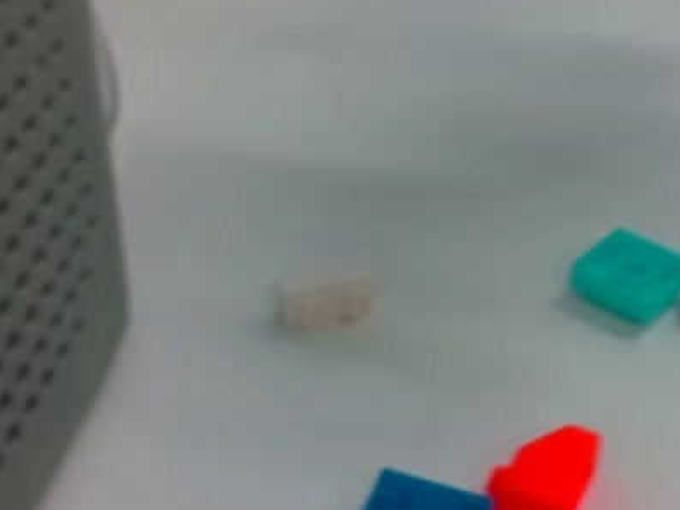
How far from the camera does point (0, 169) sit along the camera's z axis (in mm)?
237

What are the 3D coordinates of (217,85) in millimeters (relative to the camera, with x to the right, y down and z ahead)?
(-56, -77, 489)

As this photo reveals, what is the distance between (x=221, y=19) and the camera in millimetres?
548

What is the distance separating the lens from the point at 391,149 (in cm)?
44.3

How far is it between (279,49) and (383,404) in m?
0.25

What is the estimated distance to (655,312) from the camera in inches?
13.56

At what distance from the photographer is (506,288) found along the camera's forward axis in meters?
0.36

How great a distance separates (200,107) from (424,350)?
0.19m

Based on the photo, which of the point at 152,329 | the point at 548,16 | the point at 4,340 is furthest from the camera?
the point at 548,16

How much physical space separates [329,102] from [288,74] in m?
0.03

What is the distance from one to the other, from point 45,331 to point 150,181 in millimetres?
161

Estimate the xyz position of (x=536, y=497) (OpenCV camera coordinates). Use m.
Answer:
(0.051, 0.063, 0.268)

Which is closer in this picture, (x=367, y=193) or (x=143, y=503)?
(x=143, y=503)

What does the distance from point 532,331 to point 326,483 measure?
0.10 meters

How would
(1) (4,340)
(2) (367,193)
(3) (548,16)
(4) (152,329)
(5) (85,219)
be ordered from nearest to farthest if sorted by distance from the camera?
(1) (4,340), (5) (85,219), (4) (152,329), (2) (367,193), (3) (548,16)

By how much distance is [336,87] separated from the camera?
1.601 feet

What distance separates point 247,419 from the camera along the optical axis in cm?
31.3

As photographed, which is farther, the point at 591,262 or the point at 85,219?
the point at 591,262

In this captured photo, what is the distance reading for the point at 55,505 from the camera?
0.29 metres

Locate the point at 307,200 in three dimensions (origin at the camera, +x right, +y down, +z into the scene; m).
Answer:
(-0.013, -0.021, 0.410)

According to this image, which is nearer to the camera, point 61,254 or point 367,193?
point 61,254

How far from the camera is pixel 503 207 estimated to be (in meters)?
0.41

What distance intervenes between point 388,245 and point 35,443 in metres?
0.16
